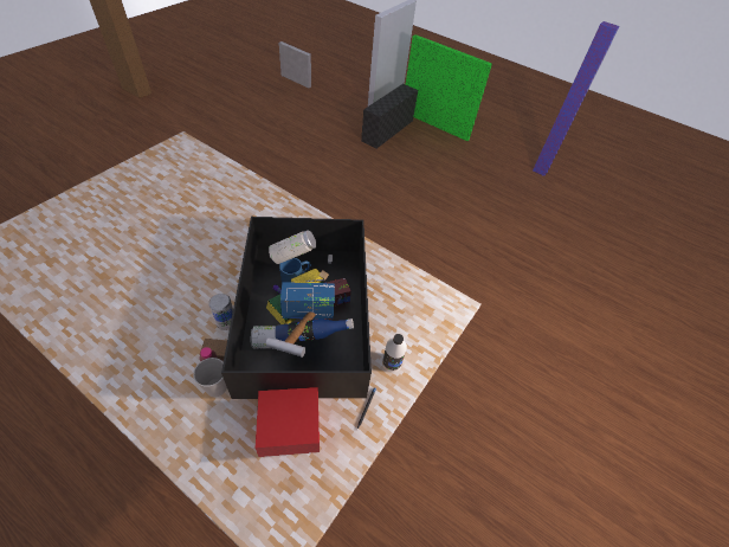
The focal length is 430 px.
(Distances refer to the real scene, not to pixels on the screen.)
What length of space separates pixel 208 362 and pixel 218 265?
450 millimetres

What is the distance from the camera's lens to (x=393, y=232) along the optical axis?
115.10 inches

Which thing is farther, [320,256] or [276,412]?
[320,256]

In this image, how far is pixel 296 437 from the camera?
1.138 metres

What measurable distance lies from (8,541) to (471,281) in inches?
98.64

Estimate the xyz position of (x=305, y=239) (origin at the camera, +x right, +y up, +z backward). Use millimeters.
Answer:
(-195, 112, -1426)

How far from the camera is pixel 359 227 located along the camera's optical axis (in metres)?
1.575

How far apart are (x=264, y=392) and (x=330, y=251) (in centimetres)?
63.7

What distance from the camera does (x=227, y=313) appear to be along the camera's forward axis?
1.353 m

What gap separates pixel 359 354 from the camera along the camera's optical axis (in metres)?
1.393

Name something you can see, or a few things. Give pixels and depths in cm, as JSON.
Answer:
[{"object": "bottle", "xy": [313, 329], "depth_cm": 126.9}, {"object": "box", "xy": [307, 300], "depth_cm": 128.0}, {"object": "jar", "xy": [291, 246], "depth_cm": 143.8}]

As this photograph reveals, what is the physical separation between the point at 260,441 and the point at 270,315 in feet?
1.476

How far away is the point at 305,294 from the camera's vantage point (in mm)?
1293

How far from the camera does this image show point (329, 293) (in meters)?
1.303

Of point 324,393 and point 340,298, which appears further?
point 340,298

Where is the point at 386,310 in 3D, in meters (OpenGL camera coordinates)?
(0.077, -0.131, -1.514)

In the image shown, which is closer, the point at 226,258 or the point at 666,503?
the point at 226,258

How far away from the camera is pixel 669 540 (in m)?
1.860
